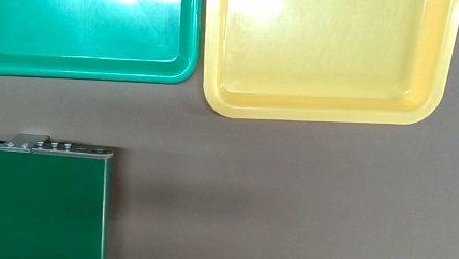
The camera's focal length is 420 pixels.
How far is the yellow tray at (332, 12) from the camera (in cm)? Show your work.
Physical size ≈ 26.6 cm
Opposite edges: (206, 11), (458, 20)
Apparent size = √((458 − 206)² + (20 − 11)²) = 252 px
Distance from the camera = focal length × physical size / apparent size = 420 × 26.6 / 252 = 44.3 cm
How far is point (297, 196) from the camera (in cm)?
51.7
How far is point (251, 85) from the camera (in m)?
0.47
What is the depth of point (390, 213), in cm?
52.5
